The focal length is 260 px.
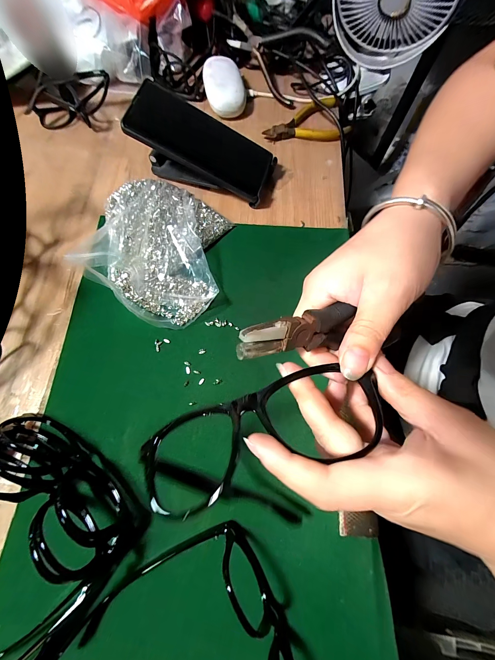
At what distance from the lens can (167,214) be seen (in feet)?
0.972

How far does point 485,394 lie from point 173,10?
23.98 inches

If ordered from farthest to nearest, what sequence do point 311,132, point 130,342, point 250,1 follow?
point 250,1 → point 311,132 → point 130,342

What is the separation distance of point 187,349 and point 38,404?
15.6 cm

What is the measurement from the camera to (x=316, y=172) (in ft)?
1.157

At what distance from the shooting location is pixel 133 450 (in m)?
0.250

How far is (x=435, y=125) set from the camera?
0.190 meters

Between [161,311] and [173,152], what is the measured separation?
0.177 m

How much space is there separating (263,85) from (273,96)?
6.6 centimetres

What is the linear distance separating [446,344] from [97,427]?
381 mm

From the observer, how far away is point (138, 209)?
29.3 cm

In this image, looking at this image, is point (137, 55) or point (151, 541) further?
point (137, 55)

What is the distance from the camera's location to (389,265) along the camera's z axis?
5.52 inches

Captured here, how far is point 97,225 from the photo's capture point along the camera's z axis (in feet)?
1.084

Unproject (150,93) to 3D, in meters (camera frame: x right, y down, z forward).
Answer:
(-0.107, -0.260, 0.289)

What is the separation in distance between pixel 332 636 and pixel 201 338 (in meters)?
0.270

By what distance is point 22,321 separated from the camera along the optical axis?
291 millimetres

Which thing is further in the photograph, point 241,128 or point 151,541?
point 241,128

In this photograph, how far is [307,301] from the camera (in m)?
0.162

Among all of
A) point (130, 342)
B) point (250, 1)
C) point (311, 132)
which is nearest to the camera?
point (130, 342)

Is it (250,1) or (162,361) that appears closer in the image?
(162,361)

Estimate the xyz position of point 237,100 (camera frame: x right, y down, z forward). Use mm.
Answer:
(-14, -317, 364)

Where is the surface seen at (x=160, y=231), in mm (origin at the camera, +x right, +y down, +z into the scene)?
(-98, -110, 294)
